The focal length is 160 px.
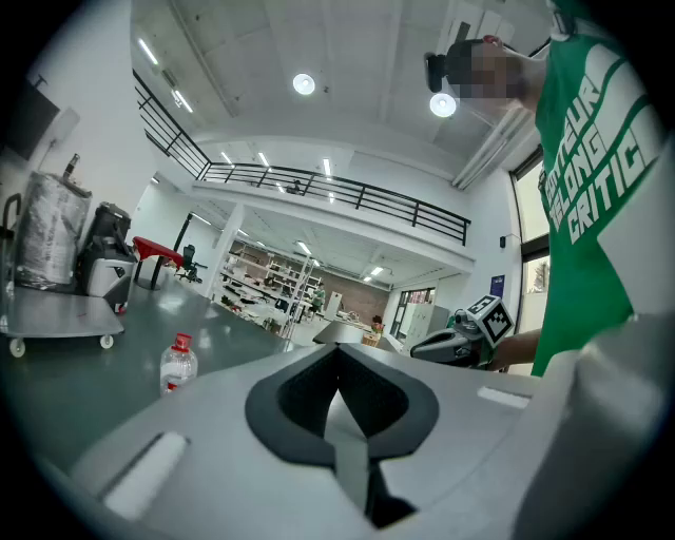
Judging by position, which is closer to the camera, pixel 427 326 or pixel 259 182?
pixel 427 326

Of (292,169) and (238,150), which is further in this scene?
(238,150)

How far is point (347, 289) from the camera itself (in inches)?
312.09

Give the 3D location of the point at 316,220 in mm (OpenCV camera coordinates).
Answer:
(-373, -955, 3097)

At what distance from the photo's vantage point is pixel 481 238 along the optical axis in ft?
8.695

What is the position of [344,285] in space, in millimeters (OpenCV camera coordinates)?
(434, 828, 7957)

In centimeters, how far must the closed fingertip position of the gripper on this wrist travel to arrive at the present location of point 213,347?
222.0

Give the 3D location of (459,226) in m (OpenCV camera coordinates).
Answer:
(2.940, -1.015, 3.188)

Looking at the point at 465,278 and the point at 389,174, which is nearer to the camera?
the point at 465,278

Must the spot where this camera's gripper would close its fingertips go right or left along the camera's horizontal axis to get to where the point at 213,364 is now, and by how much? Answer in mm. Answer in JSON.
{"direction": "left", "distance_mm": 1244}

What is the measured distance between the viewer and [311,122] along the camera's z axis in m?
3.762

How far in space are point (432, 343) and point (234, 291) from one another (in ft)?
13.237

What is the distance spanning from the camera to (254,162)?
6.366 m

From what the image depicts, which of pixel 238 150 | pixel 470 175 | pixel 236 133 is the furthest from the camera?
pixel 238 150

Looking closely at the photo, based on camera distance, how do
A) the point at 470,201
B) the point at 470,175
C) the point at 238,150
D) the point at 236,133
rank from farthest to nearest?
the point at 238,150 → the point at 236,133 → the point at 470,201 → the point at 470,175

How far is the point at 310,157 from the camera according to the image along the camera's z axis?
219.77 inches

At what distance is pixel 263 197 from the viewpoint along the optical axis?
326.8 centimetres

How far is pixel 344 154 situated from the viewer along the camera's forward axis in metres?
5.051

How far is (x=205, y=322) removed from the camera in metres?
2.002

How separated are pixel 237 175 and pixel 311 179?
94.18 inches

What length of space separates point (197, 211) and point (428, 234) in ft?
27.742

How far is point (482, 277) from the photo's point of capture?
238.3 cm

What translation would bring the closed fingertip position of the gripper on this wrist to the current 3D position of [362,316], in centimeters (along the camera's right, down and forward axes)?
(130.7, 233.4, 755.8)

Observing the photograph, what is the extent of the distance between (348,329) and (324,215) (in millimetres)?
2220

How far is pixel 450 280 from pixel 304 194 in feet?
13.421

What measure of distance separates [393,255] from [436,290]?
1.540 m

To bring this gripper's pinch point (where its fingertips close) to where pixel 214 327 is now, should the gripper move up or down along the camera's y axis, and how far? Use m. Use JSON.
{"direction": "down", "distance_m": 0.841}
